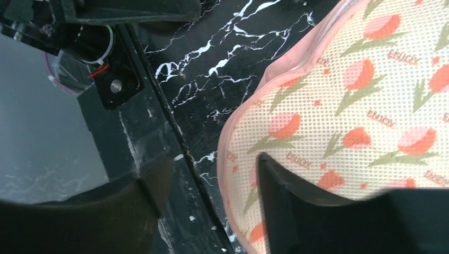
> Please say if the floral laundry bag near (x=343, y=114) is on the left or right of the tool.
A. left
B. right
B.
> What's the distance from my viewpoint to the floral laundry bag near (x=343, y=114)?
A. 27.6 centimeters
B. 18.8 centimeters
B.
